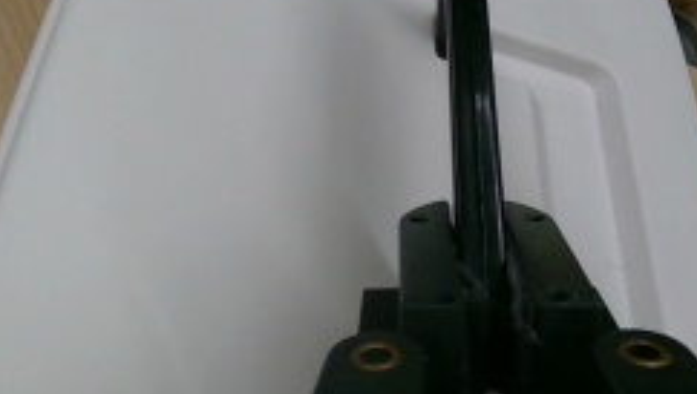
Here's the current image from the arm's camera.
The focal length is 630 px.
In the real scene, the point at x=571, y=363 and the point at x=295, y=182 are separated by 5.7 in, point to point.
The point at x=159, y=283 sits 7.2 in from the camera.
Between the point at x=571, y=363 and the point at x=413, y=12, the object deeper in the scene is the point at x=413, y=12.
Depth comparison of the point at x=419, y=346 and the point at x=12, y=309: the farther is the point at x=12, y=309.
Between the point at x=139, y=383 and the point at x=295, y=182, the lens is nearest to the point at x=139, y=383.
